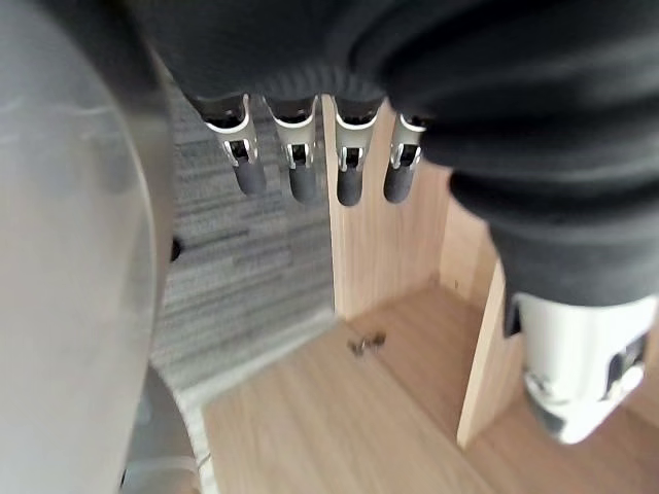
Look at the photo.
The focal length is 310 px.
By my estimate, the hinge near [365, 345] is 79.5 centimetres from the camera.
Measured from the camera, the point at [542, 348] is 6.2 centimetres away.
From the camera's viewpoint, the farther of the point at [124, 406] and the point at [23, 339] is the point at [124, 406].
Looking through the camera, the point at [216, 227] is about 66.4 centimetres away.
By my estimate, the point at [75, 425] is 10.7 centimetres from the camera.
The camera depth at the point at [231, 257] is 70.8 centimetres.
The hinge near [365, 345] and the point at [216, 227] sit about 45.5 centimetres from each other.
